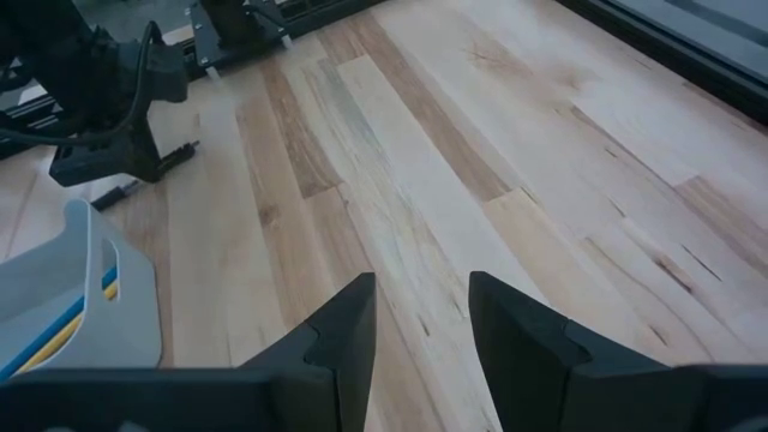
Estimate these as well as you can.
> In the approach direction, what's the distance between the fingertips and the blue pencil near (30, 353)?
5.9 in
> Should the hand be moved left or right to match up with the blue pencil near (30, 353)?
Left
> wrist view, how much up or down to line the jaws with the blue pencil near (30, 353)?
5.9 in down
